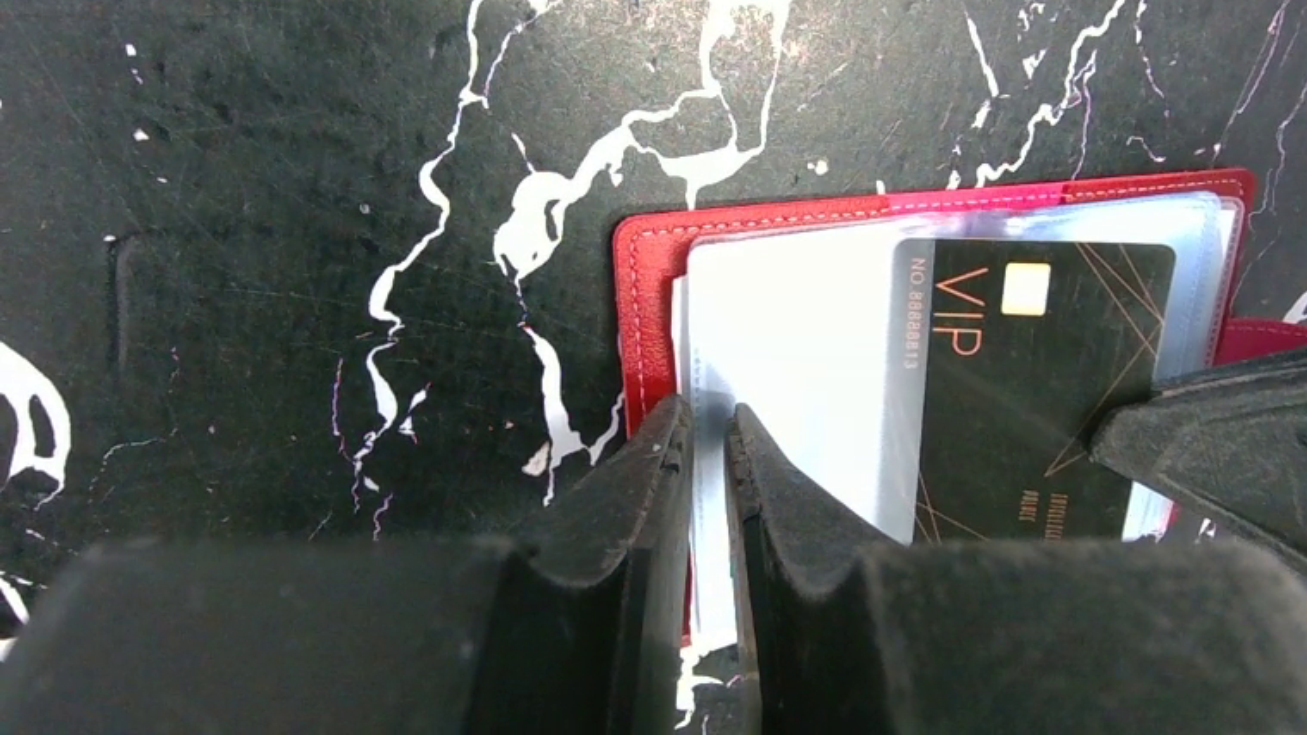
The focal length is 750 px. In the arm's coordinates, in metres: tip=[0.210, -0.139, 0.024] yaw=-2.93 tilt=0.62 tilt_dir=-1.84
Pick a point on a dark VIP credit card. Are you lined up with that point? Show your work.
Dark VIP credit card: pixel (1027, 317)
Where the gripper would land if lowered vertically: (695, 403)
Offset right in the picture: about 0.067 m
Offset up in the picture: about 0.017 m
Picture right, in the arm's axes = (cos(yaw), sin(yaw)) = (cos(-2.93), sin(-2.93)) = (-0.978, -0.210)
Picture up, in the arm's axes = (-sin(yaw), cos(yaw)) = (0.210, -0.978)
Move = offset right * picture right + offset up * picture up = 0.067 * (-0.978, -0.210) + 0.017 * (0.210, -0.978) = (-0.062, -0.031) m
Target = tip + move = (0.210, -0.139) + (-0.062, -0.031) = (0.148, -0.170) m
Length of the move = sqrt((-0.062)^2 + (-0.031)^2) = 0.069 m
Lined up (within 0.02 m)? 0.069 >= 0.02, so no
